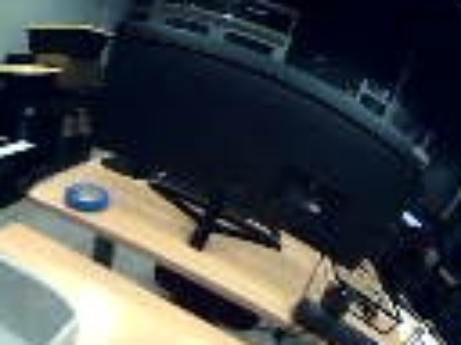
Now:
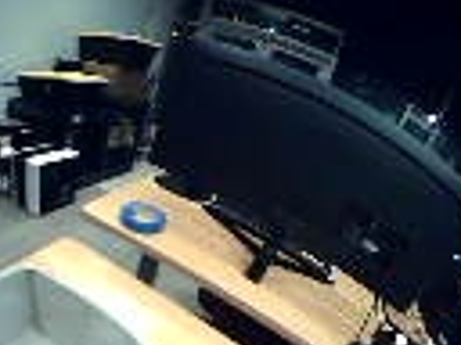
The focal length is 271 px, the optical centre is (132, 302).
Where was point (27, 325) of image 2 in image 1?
out of view
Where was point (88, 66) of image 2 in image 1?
[40, 58]
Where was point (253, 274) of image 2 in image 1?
[196, 243]
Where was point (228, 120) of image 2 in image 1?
[161, 96]
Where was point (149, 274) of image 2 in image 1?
[106, 257]
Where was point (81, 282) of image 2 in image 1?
[28, 263]
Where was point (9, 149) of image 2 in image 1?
out of view
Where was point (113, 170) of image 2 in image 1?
[69, 161]
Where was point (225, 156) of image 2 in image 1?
[161, 131]
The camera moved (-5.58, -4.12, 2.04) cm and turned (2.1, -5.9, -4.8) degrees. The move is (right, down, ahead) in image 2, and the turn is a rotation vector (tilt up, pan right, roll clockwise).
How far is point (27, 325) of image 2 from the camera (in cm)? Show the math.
In image 1: out of view, so can't triangulate
Depth by eye ≈ 47.4 cm
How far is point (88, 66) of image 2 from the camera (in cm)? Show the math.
In image 1: (40, 58)
Lens distortion: too large to triangulate
Depth by eye ≈ 208.0 cm
